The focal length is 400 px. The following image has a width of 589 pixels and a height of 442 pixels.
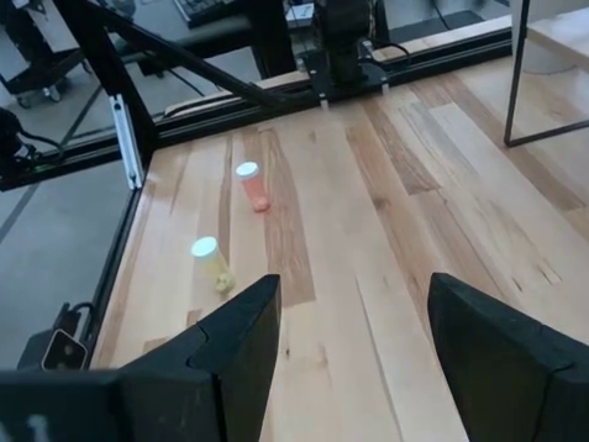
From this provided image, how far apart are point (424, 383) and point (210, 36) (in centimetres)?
98.4

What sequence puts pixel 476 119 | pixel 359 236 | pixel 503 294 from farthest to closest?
1. pixel 476 119
2. pixel 359 236
3. pixel 503 294

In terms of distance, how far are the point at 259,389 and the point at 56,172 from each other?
81.7cm

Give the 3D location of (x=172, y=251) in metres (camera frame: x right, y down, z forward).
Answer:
(-0.152, 0.038, 0.511)

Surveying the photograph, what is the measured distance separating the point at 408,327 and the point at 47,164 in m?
0.728

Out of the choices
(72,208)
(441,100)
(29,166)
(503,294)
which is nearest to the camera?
(503,294)

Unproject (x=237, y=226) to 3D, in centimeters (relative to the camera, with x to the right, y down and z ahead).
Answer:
(-7.1, 0.7, 51.6)

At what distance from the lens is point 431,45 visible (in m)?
0.745

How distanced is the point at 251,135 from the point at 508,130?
15.73 inches

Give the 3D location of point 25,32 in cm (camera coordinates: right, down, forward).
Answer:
(-250.7, -175.7, 386.8)

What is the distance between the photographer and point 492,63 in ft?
2.187

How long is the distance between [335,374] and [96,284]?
1.142 ft

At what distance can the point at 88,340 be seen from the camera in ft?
1.422

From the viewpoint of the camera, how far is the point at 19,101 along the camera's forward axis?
426.3cm

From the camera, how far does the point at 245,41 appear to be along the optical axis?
104.5 centimetres

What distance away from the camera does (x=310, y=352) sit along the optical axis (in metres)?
0.356

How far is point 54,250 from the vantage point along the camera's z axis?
1.986ft

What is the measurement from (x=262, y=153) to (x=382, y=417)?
1.438ft

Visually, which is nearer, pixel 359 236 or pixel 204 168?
pixel 359 236

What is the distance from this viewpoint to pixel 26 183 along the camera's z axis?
77.0 centimetres

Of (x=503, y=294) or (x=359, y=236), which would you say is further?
(x=359, y=236)

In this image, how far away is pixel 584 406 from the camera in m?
0.049

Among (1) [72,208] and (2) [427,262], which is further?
(1) [72,208]
